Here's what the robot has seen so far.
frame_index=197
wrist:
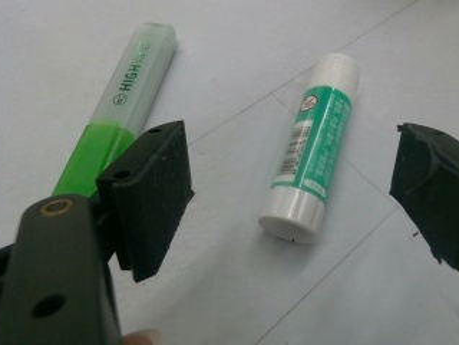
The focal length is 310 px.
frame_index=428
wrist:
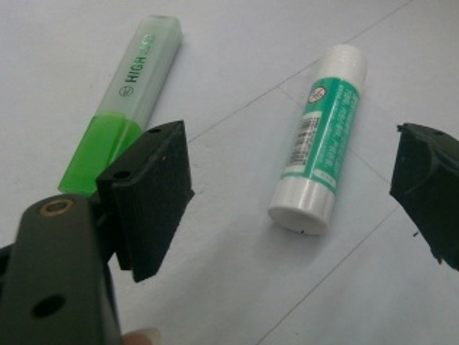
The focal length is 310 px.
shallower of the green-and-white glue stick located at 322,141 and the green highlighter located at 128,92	the green-and-white glue stick
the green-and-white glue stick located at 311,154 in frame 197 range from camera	13 cm
